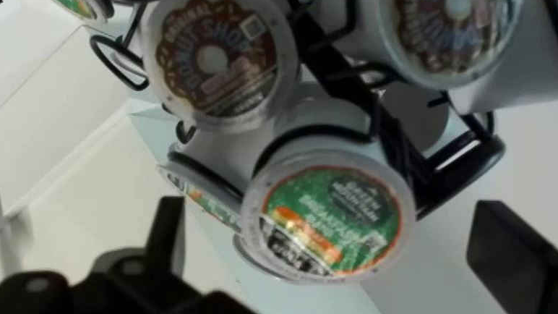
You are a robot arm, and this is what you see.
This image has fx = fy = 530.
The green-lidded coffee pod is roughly 45 mm across.
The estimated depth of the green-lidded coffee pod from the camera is 152 mm.
